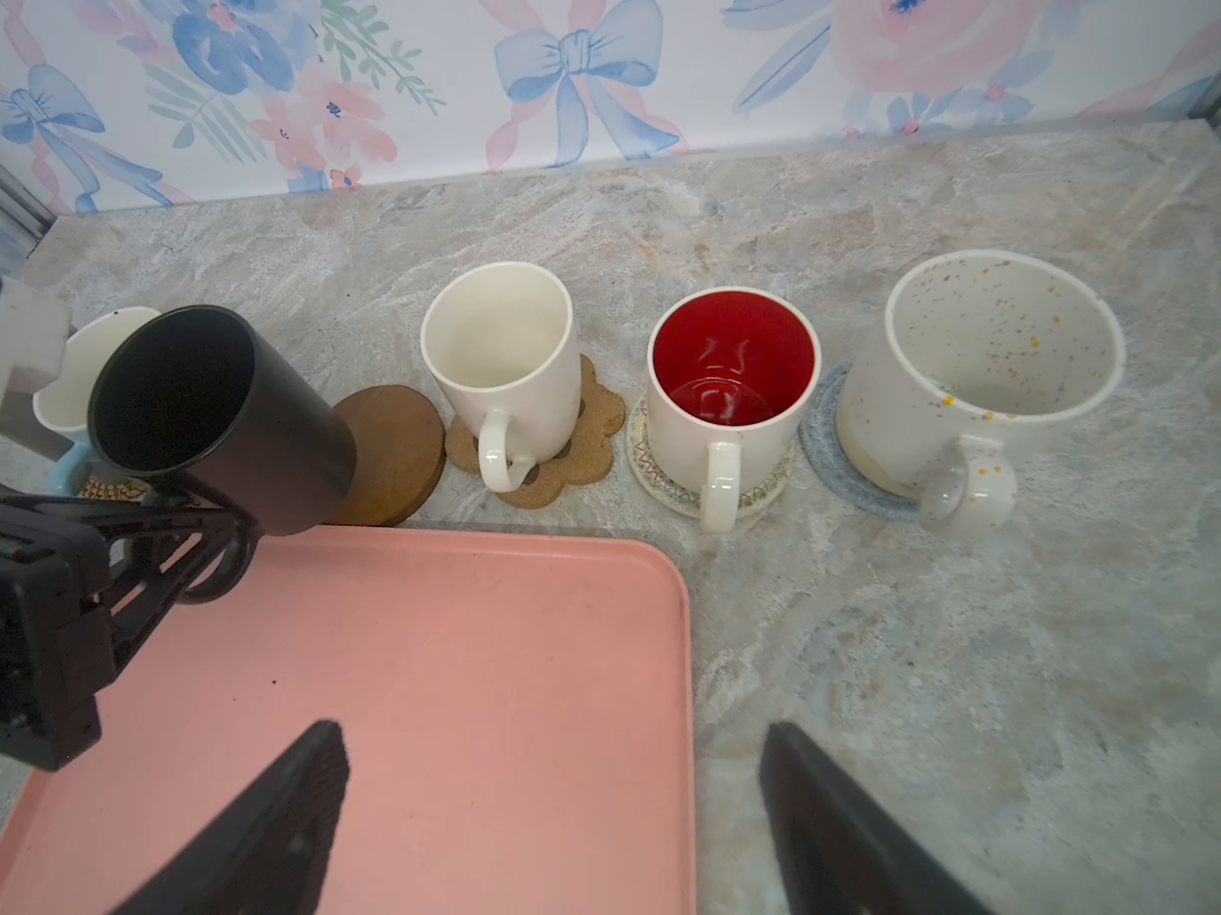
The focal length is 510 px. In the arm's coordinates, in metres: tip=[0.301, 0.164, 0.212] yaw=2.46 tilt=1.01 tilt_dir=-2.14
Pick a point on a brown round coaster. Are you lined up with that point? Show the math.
Brown round coaster: pixel (395, 424)
Where the gripper would land if it went straight down: (615, 769)
Gap right in the picture: about -0.143 m
Gap up in the picture: about 0.205 m
Picture right, in the arm's axes = (cos(yaw), sin(yaw)) = (cos(2.46), sin(2.46)) = (-0.777, 0.630)
Picture up, in the arm's axes = (-sin(yaw), cos(yaw)) = (-0.630, -0.777)
Move = gap right * picture right + gap up * picture up = -0.143 * (-0.777, 0.630) + 0.205 * (-0.630, -0.777) = (-0.018, -0.249) m
Goal = tip + move = (0.301, 0.164) + (-0.018, -0.249) = (0.283, -0.085) m
Distance to move = sqrt((-0.018)^2 + (-0.249)^2) = 0.250 m
Lined up (within 0.02 m)? 0.250 >= 0.02, so no
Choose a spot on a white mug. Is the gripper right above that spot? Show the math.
White mug: pixel (990, 357)
Where the gripper would land if it went straight down: (615, 769)
Gap right in the picture: about 0.217 m
Gap up in the picture: about 0.176 m
Picture right, in the arm's axes = (cos(yaw), sin(yaw)) = (cos(2.46), sin(2.46)) = (-0.777, 0.630)
Picture up, in the arm's axes = (-sin(yaw), cos(yaw)) = (-0.630, -0.777)
Move = gap right * picture right + gap up * picture up = 0.217 * (-0.777, 0.630) + 0.176 * (-0.630, -0.777) = (-0.279, 0.000) m
Goal = tip + move = (0.301, 0.164) + (-0.279, 0.000) = (0.022, 0.164) m
Distance to move = sqrt((-0.279)^2 + 0.000^2) = 0.279 m
Lined up (within 0.02 m)? 0.279 >= 0.02, so no
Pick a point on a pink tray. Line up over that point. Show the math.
Pink tray: pixel (492, 656)
Where the gripper would land if it went straight down: (615, 769)
Gap right in the picture: about -0.067 m
Gap up in the picture: about 0.054 m
Picture right, in the arm's axes = (cos(yaw), sin(yaw)) = (cos(2.46), sin(2.46)) = (-0.777, 0.630)
Picture up, in the arm's axes = (-sin(yaw), cos(yaw)) = (-0.630, -0.777)
Move = gap right * picture right + gap up * picture up = -0.067 * (-0.777, 0.630) + 0.054 * (-0.630, -0.777) = (0.018, -0.084) m
Goal = tip + move = (0.301, 0.164) + (0.018, -0.084) = (0.319, 0.080) m
Distance to move = sqrt(0.018^2 + (-0.084)^2) = 0.086 m
Lined up before moving (within 0.02 m)? 0.086 >= 0.02, so no
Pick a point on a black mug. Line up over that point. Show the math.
Black mug: pixel (207, 417)
Where the gripper would land if it went straight down: (615, 769)
Gap right in the picture: about -0.207 m
Gap up in the picture: about 0.160 m
Picture right, in the arm's axes = (cos(yaw), sin(yaw)) = (cos(2.46), sin(2.46)) = (-0.777, 0.630)
Picture up, in the arm's axes = (-sin(yaw), cos(yaw)) = (-0.630, -0.777)
Move = gap right * picture right + gap up * picture up = -0.207 * (-0.777, 0.630) + 0.160 * (-0.630, -0.777) = (0.060, -0.255) m
Goal = tip + move = (0.301, 0.164) + (0.060, -0.255) = (0.361, -0.091) m
Distance to move = sqrt(0.060^2 + (-0.255)^2) = 0.262 m
Lined up before moving (within 0.02 m)? 0.262 >= 0.02, so no
